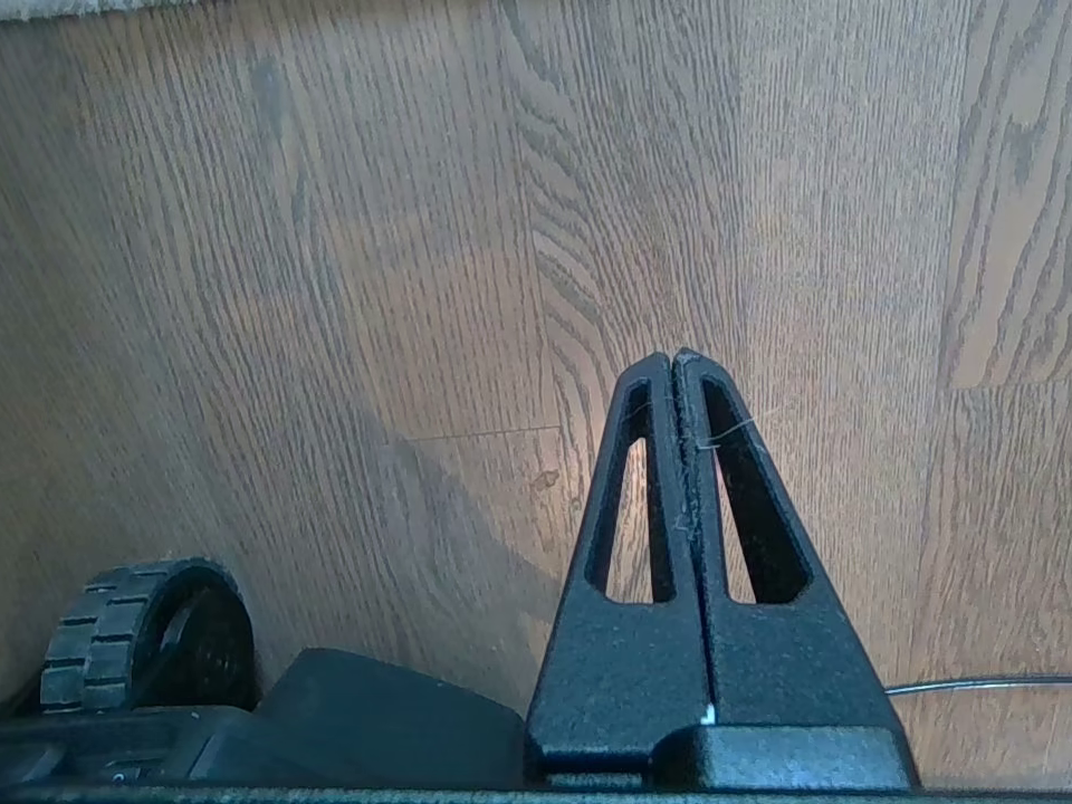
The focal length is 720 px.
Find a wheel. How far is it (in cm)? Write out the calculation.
Location: (152, 643)
Edge pixels: (53, 638), (251, 632)
Span in the image = sqrt((251 - 53)^2 + (638 - 632)^2) = 198 px
Actual span: about 12.5 cm
Distance from the camera = focal length * actual span / span in the image = 720 * 12.5 / 198 = 45.5 cm
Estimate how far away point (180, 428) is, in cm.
48.5
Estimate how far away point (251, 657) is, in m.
0.55
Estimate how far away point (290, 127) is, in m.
0.41
